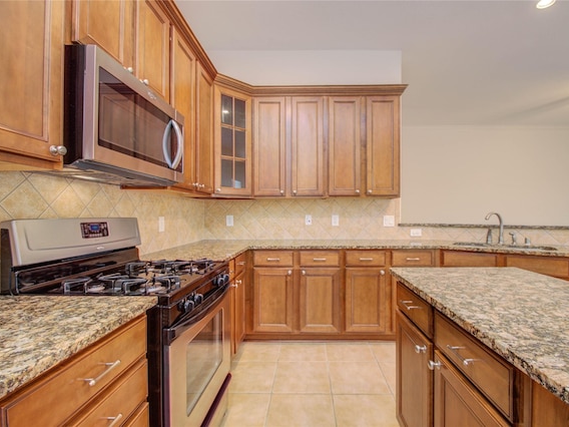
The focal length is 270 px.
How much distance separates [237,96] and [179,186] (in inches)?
49.9

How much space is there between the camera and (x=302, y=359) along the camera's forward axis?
2.25 meters

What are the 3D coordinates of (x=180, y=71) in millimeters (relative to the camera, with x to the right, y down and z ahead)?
(-694, -956, 1863)

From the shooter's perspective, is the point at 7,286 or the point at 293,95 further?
the point at 293,95

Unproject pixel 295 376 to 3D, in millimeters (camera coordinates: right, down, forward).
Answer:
(83, 1215, 2020)

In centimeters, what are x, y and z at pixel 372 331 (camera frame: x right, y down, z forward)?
(81, 108, 245)

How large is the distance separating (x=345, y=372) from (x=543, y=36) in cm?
353

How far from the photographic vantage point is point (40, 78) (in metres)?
0.89

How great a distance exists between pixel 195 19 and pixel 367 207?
245 centimetres

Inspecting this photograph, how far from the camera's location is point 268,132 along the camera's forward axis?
107 inches

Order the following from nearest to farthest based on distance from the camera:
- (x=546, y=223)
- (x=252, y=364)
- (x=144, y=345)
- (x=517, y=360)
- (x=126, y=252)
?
(x=517, y=360) < (x=144, y=345) < (x=126, y=252) < (x=252, y=364) < (x=546, y=223)

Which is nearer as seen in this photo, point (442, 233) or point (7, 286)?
point (7, 286)

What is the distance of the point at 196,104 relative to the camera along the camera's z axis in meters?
2.13

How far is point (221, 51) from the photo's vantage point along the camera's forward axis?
118 inches

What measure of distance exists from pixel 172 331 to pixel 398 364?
115cm

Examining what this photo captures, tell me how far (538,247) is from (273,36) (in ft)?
11.0

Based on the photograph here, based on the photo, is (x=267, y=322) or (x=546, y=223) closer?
(x=267, y=322)

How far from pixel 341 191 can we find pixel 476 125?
12.9 ft

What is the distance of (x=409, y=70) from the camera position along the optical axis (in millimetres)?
3129

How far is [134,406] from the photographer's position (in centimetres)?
92

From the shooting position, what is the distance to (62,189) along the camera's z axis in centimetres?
137

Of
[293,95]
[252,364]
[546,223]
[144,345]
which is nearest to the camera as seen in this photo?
[144,345]

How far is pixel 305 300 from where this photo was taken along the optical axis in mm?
2491
